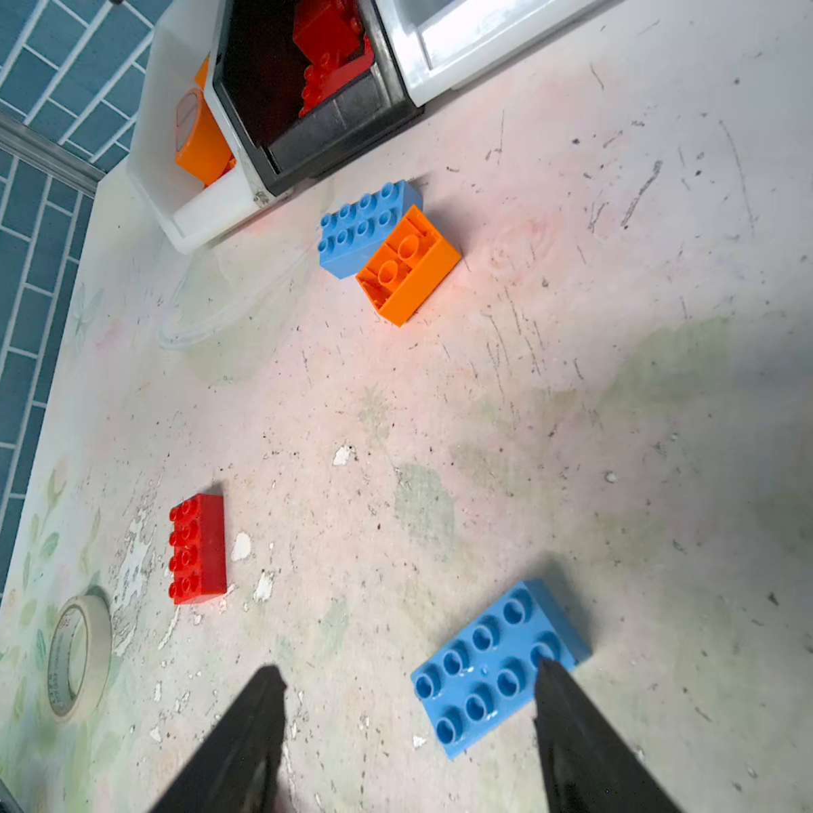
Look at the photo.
> If the orange brick at x=414, y=258 were moved halfway toward the red lego at x=198, y=563, would it then be right of the red lego at x=198, y=563 in the camera's view?
A) no
B) yes
B
> If your eyes travel down the frame, which of the orange brick at x=414, y=258 or the red lego at x=198, y=563 is the final one they meet?
A) the orange brick
B) the red lego
B
> Which direction, as seen by the camera, would carry the red lego at x=198, y=563 toward the blue lego at x=473, y=684 rather than away from it: left or right?
A) left
B) right
B
> For a time-of-flight sensor at the lens, would the blue lego at x=473, y=684 or the red lego at x=198, y=563 return its echo later? Pick the red lego at x=198, y=563 or the blue lego at x=473, y=684.
A) the red lego
B) the blue lego
A
> Would the blue lego at x=473, y=684 need a longer hook than the red lego at x=198, y=563 to pull it in to the camera?
A) no
B) yes
A
